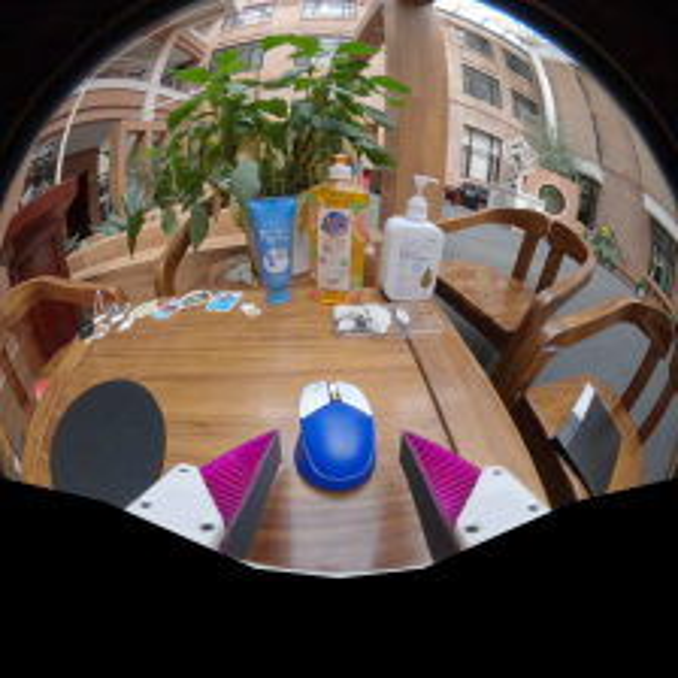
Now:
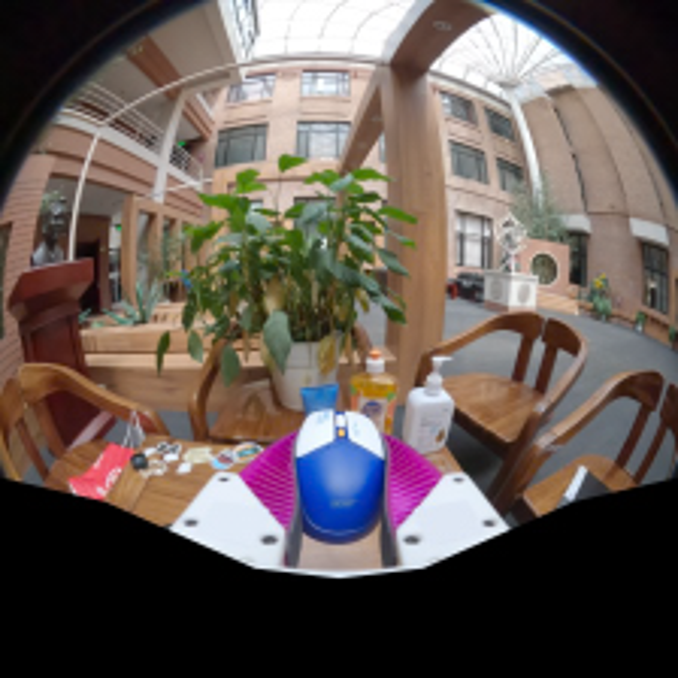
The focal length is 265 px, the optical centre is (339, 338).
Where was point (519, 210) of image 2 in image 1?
[531, 138]
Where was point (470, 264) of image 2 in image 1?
[475, 177]
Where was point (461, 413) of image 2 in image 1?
[455, 291]
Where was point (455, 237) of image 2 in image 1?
[462, 149]
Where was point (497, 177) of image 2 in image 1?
[511, 105]
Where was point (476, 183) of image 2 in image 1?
[488, 105]
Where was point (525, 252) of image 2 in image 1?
[533, 176]
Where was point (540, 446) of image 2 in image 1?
[546, 333]
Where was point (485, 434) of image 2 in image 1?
[482, 318]
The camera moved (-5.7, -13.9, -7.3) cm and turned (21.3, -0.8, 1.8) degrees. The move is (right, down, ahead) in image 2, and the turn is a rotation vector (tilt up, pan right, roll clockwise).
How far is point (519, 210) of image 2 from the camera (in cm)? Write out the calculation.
Match in image 1: (531, 138)
Lens distortion: too large to triangulate
Depth by eye ~ 674.3 cm
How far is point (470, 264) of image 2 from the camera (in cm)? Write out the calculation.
Match in image 1: (475, 177)
Lens distortion: too large to triangulate
Depth by eye ~ 758.2 cm
